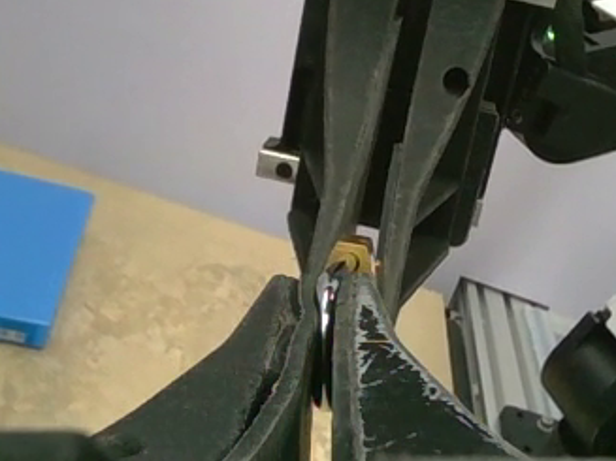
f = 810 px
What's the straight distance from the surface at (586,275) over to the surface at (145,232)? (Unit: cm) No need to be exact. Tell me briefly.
Roughly 45 centimetres in a straight line.
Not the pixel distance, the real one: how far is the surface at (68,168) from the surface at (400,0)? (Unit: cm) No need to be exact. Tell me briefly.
Roughly 63 centimetres.
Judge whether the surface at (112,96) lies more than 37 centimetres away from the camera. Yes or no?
yes
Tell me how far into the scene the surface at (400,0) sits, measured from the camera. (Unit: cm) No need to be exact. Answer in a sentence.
That's 24 centimetres.
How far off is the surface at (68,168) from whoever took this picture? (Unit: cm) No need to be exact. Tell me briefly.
Estimated at 81 centimetres.
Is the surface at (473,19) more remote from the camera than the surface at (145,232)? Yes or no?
no
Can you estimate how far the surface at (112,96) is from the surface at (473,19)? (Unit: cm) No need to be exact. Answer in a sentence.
I get 61 centimetres.
